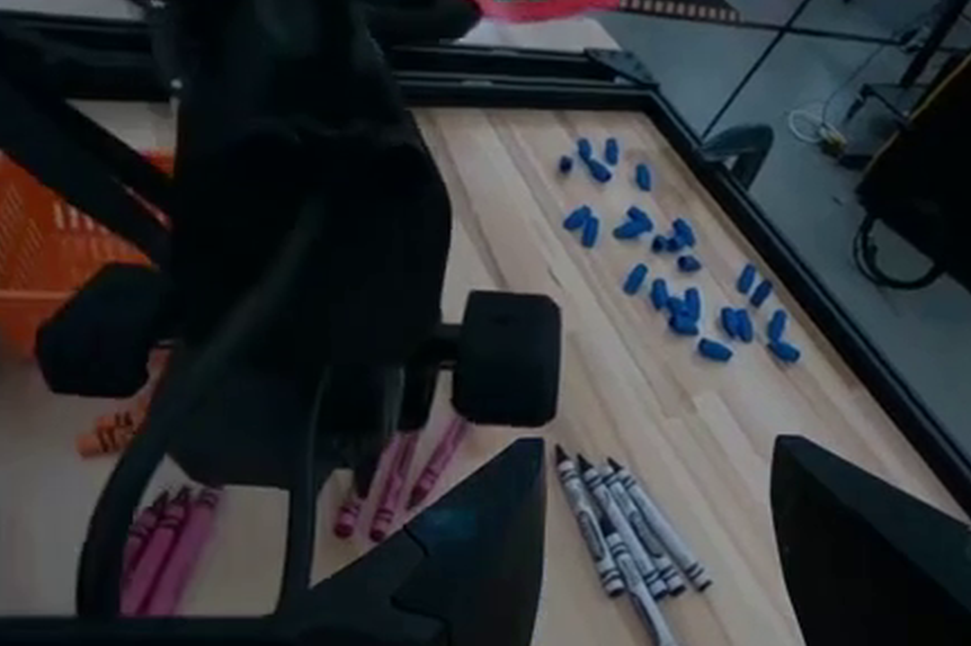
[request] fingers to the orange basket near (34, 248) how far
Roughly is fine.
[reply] 42 cm
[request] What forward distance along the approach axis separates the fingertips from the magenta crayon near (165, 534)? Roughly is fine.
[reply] 17 cm
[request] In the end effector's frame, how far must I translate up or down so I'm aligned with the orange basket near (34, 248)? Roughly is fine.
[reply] down 4 cm
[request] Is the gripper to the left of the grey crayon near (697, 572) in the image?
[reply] yep
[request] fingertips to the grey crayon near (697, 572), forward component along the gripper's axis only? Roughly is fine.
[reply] 23 cm
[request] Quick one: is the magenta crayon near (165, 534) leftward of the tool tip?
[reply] yep
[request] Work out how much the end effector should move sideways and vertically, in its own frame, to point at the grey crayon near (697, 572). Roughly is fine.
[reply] right 5 cm, then down 20 cm
